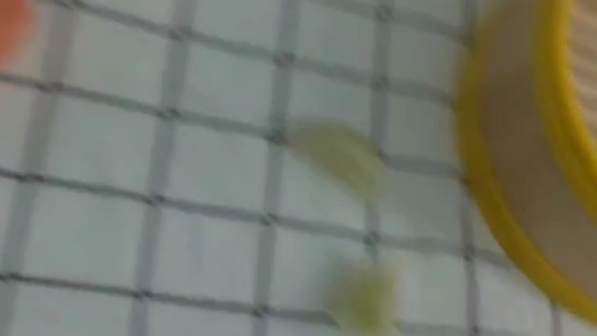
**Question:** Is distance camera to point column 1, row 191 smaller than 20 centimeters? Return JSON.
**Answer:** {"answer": false}

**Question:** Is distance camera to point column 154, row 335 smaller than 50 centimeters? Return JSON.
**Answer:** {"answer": true}

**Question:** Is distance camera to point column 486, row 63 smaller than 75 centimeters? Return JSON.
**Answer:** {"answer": true}

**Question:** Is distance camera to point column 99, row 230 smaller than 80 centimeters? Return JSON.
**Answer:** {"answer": true}

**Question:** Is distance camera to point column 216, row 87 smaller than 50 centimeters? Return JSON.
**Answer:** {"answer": true}

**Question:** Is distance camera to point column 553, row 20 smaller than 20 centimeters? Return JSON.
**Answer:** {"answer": false}

